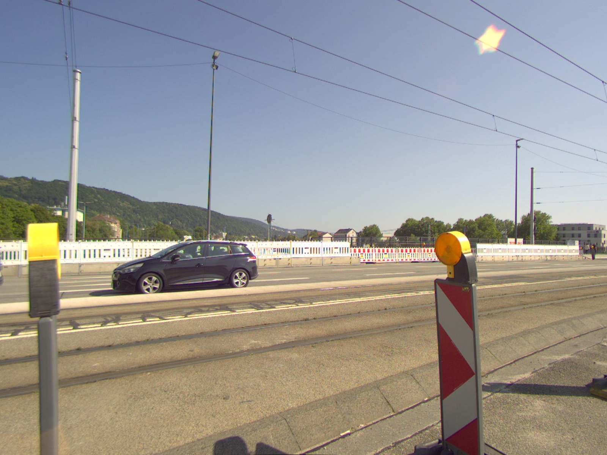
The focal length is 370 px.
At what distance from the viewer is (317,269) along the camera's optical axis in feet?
58.7

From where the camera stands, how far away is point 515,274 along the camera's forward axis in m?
14.0

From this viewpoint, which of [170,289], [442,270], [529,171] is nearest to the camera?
[442,270]

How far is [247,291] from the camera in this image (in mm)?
8948

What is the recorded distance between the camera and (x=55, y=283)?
1188 centimetres

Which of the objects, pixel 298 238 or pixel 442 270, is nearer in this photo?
pixel 442 270

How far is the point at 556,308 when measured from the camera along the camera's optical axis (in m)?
6.92

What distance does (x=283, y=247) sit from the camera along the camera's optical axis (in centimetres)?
2182

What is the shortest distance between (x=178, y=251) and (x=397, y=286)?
6.27 metres

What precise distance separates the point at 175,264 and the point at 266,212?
1445 centimetres

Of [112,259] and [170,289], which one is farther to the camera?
[112,259]

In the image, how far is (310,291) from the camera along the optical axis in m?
9.15

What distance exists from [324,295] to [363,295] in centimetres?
86

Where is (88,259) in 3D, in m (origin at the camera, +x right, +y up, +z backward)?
(-9.69, -1.40, -16.53)

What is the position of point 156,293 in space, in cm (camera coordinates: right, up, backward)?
(-344, -148, -864)

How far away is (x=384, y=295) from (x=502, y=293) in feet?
9.75

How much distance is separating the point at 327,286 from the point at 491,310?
13.9ft

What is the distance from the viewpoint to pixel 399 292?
28.9ft

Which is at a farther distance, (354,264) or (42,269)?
(354,264)

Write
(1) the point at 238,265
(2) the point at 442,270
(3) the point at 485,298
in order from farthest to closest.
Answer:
(1) the point at 238,265 → (3) the point at 485,298 → (2) the point at 442,270

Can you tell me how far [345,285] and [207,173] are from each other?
48.6 feet

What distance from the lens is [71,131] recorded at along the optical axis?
18.6 m

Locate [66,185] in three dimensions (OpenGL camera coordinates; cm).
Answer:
(-1193, 204, -1845)
